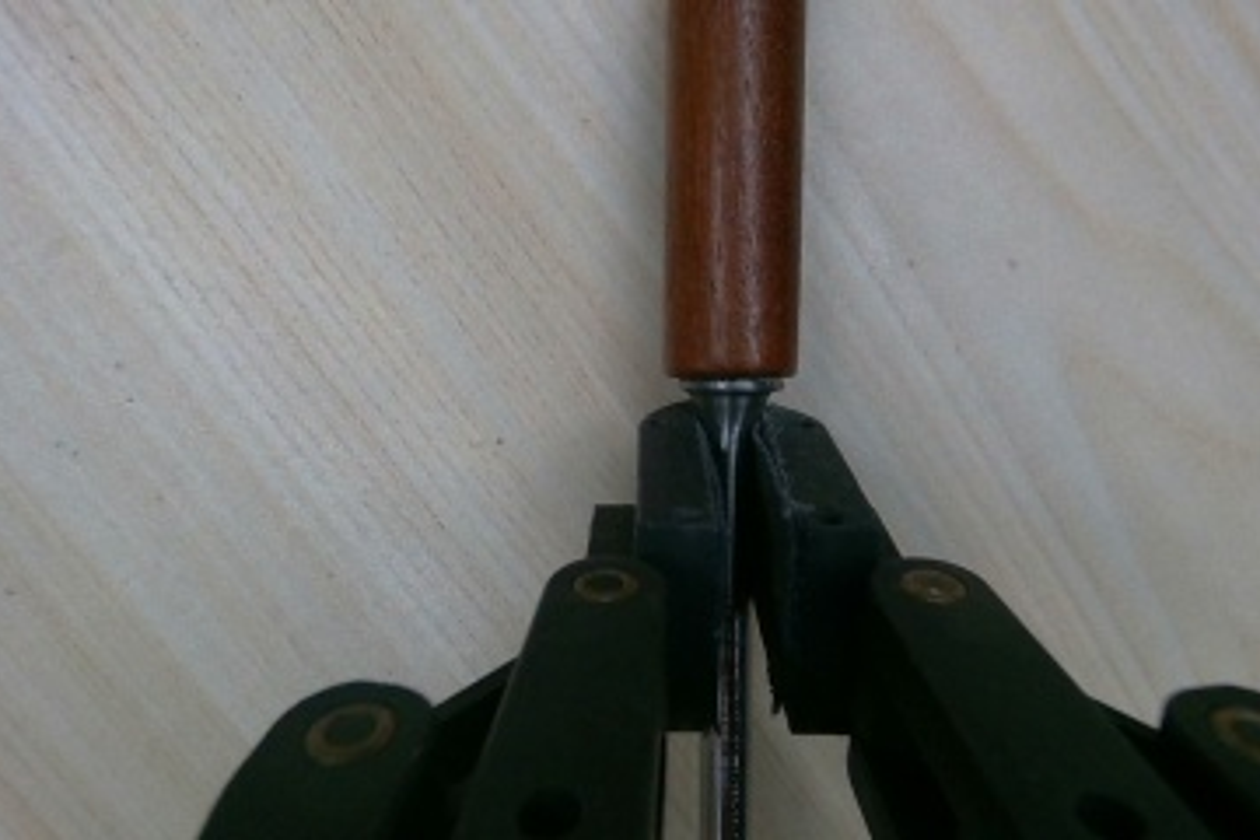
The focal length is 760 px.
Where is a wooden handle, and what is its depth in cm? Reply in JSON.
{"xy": [736, 36], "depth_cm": 8.0}
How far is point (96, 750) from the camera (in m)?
0.107
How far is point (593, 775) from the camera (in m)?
0.050
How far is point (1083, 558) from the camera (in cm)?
12.0
